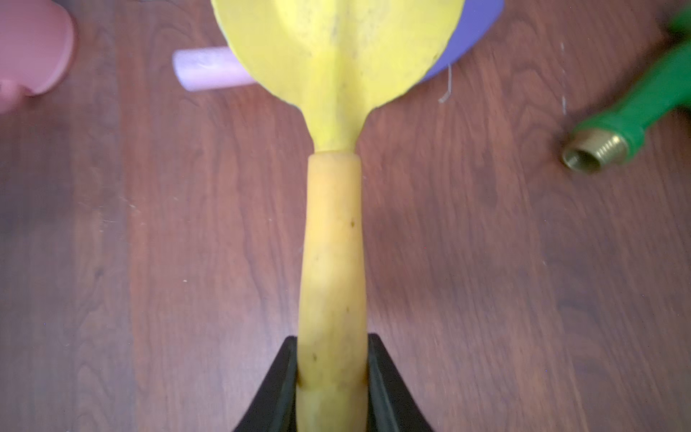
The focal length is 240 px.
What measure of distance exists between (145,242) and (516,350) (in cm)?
27.9

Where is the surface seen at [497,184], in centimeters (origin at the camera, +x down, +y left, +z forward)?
(-1.7, -10.3, 15.2)

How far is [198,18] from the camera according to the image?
214 millimetres

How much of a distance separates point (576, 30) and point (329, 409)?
234mm

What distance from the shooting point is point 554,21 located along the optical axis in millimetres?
154

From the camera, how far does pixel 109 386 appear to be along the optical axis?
0.199 metres

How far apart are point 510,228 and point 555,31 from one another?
12.1 centimetres

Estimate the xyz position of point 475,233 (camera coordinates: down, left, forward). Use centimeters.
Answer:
(1.2, -8.9, 15.3)

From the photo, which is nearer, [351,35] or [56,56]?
[351,35]

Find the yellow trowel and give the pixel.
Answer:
(333, 243)

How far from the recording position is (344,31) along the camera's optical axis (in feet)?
0.311

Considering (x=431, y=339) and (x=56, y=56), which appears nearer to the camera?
(x=431, y=339)

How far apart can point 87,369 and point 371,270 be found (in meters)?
0.253

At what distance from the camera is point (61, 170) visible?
23.1 centimetres

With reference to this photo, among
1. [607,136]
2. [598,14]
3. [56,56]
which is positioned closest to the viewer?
[607,136]

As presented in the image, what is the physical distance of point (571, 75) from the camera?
149 millimetres

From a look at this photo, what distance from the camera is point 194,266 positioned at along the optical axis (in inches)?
7.57

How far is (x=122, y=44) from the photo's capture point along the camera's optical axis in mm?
230
